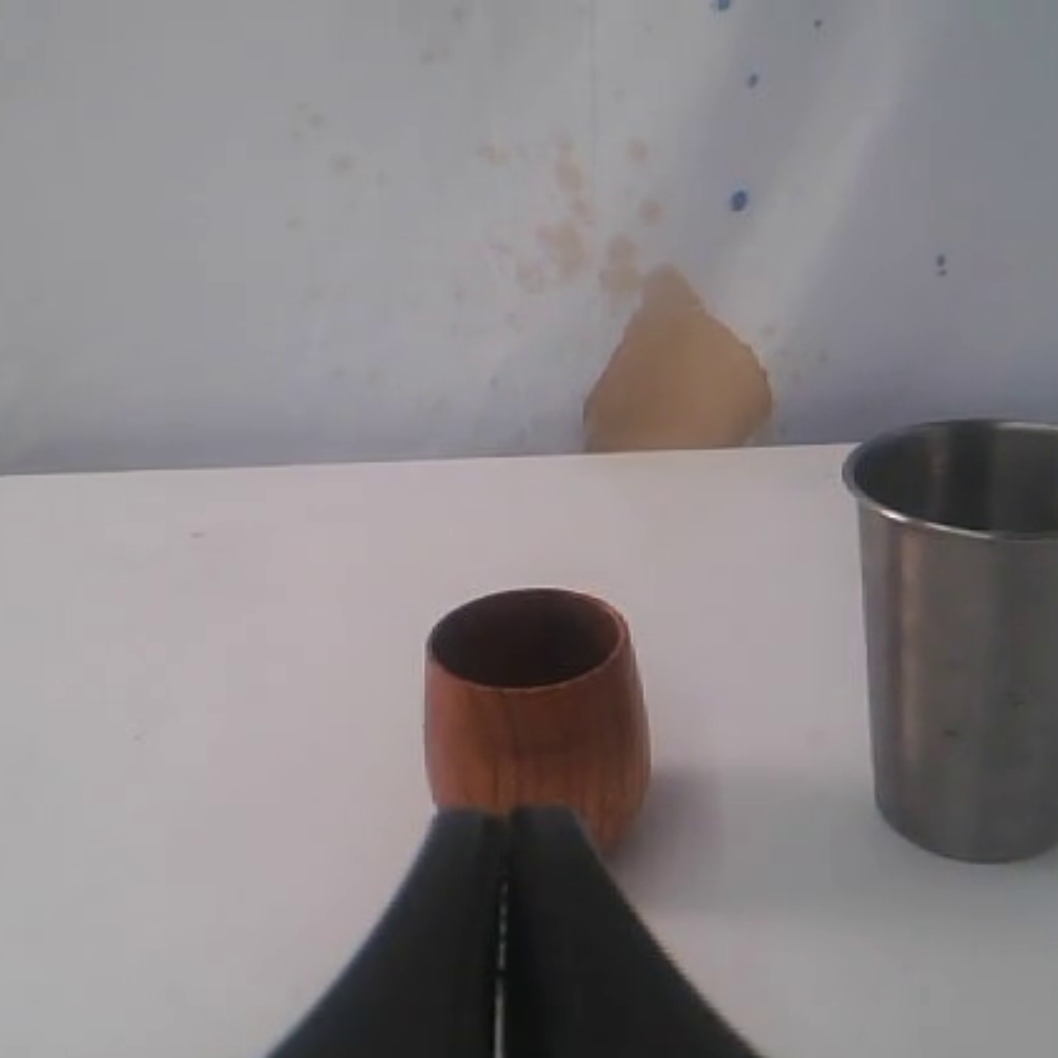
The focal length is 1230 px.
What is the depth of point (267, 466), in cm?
82.8
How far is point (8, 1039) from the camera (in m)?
0.369
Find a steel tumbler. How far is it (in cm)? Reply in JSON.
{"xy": [1003, 644], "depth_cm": 35.2}
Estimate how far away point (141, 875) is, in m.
0.432
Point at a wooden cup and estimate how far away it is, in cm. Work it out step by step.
Location: (536, 719)
Endpoints: (425, 718), (647, 718)
Size in pixels = 647 - 425 = 222 px
Actual size: about 7.3 cm
Depth = focal length * actual size / size in pixels = 1230 * 7.3 / 222 = 40.4 cm
